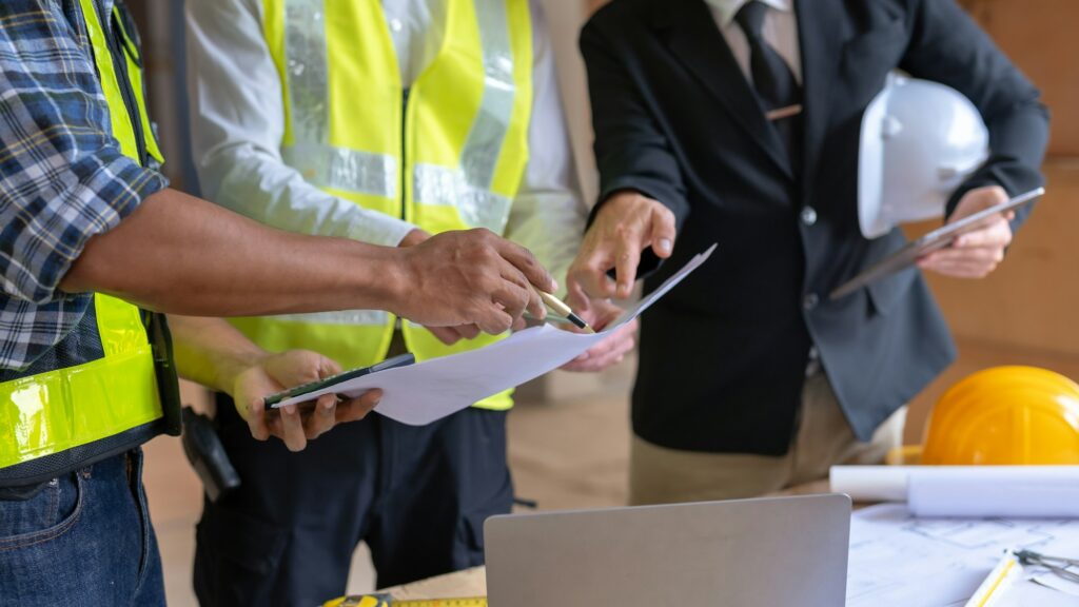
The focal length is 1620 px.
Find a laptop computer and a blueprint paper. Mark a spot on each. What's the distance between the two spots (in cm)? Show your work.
Laptop computer: pixel (672, 556), depth ≈ 133.7 cm
Blueprint paper: pixel (482, 367), depth ≈ 142.4 cm
Gap in the image plane ≈ 22.2 cm
Depth gap = 142.4 − 133.7 = 8.7 cm
Total distance = √(gap in the image plane² + depth gap²) = √(22.2² + 8.7²) = 23.8 cm
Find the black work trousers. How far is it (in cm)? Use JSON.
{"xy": [350, 507], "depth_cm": 175.9}
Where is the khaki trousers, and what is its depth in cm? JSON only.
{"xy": [761, 470], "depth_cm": 205.3}
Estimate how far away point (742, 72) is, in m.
1.954
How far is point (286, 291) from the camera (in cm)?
129.3
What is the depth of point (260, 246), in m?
1.279
